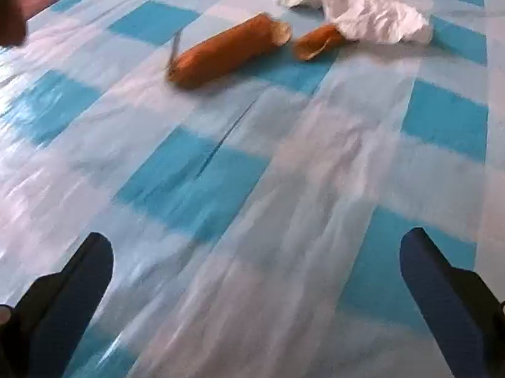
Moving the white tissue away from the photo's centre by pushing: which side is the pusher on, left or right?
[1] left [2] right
1

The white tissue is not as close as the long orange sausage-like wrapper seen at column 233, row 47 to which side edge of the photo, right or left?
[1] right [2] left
2

